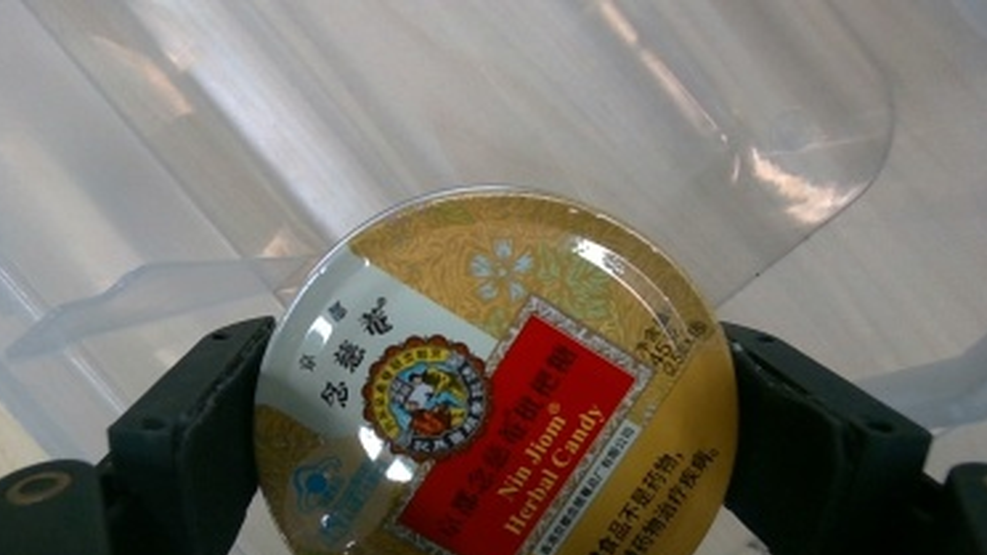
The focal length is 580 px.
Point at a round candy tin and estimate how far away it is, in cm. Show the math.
Location: (494, 396)
Edges: (258, 411), (736, 411)
Apparent size = 736 - 258 = 478 px
Physical size: about 6.0 cm
Depth = focal length * physical size / apparent size = 580 * 6.0 / 478 = 7.3 cm
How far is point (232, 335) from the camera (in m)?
0.09
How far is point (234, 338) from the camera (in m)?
0.09
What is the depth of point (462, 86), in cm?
16.9
